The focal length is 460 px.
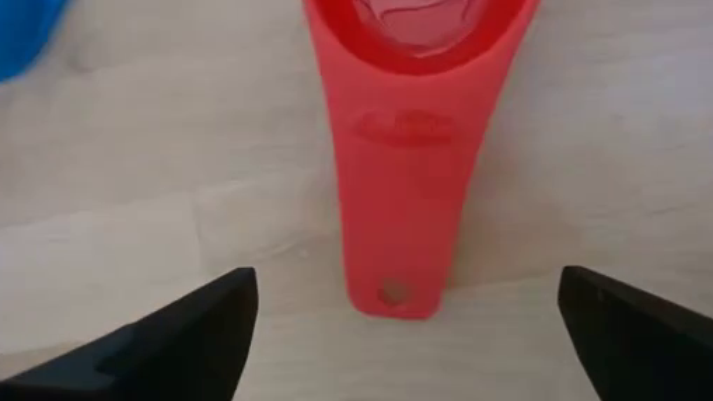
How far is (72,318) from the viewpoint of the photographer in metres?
0.164

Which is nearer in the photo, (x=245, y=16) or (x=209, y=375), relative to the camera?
(x=209, y=375)

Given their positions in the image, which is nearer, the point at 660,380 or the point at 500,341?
the point at 660,380

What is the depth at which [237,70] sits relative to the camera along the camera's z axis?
0.150m

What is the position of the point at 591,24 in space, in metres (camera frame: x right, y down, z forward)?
(0.070, -0.052, 0.133)

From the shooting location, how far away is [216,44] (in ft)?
0.495

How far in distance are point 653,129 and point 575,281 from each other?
6.4 cm

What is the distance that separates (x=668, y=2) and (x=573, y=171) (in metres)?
0.055

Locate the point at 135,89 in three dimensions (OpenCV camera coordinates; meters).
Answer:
(-0.076, -0.038, 0.156)

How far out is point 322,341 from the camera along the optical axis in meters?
0.150

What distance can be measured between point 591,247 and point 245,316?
4.07 inches

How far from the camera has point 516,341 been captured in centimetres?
14.1

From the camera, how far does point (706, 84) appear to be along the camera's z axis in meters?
0.129

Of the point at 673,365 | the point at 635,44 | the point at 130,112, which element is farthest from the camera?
the point at 130,112

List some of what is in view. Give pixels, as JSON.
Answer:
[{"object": "red cup", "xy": [402, 107]}]

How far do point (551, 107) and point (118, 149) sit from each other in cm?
14.3

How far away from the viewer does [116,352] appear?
0.210 feet

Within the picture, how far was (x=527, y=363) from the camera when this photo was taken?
0.461 feet
